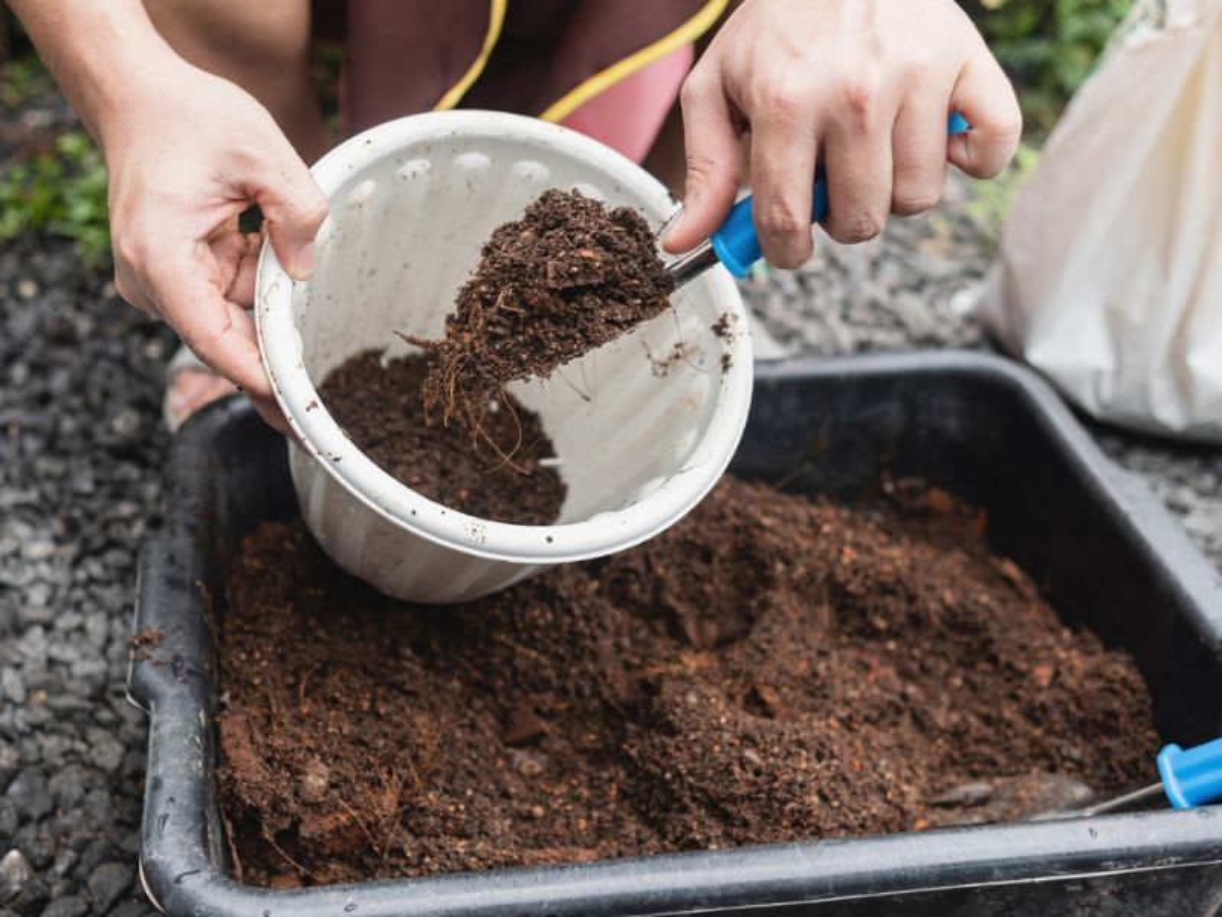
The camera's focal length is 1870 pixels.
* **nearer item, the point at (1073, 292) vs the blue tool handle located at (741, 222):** blue tool handle located at (741, 222)
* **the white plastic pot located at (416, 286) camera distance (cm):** 73
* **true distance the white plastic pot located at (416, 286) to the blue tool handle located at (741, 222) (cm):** 17
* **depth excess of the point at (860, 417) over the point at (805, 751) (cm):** 15
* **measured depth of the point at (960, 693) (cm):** 76
